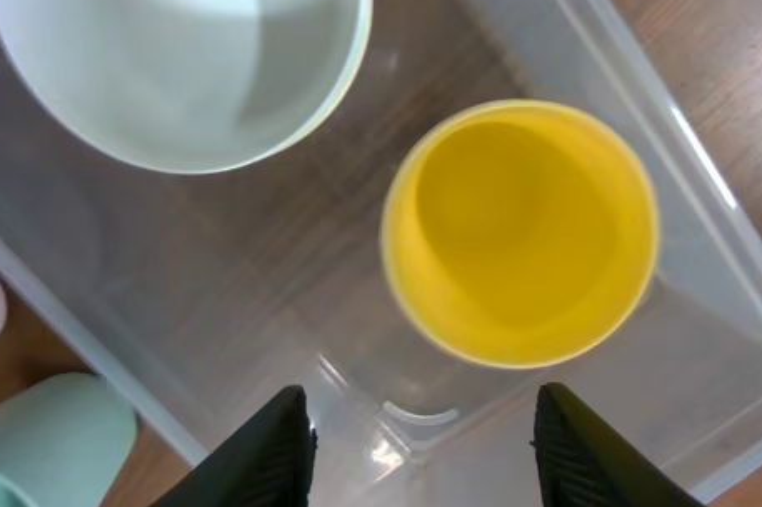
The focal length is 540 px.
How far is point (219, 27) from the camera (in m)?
0.22
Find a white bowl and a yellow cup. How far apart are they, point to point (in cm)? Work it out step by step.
White bowl: pixel (184, 25), depth ~ 21.4 cm
Yellow cup: pixel (502, 195), depth ~ 24.6 cm
Offset in the image plane ~ 14.7 cm
Depth offset = 24.6 - 21.4 = 3.2 cm
Distance = sqrt(offset in the image plane**2 + depth offset**2) = sqrt(14.7**2 + 3.2**2) = 15.0 cm
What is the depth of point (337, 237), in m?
0.26
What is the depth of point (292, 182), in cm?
25.6
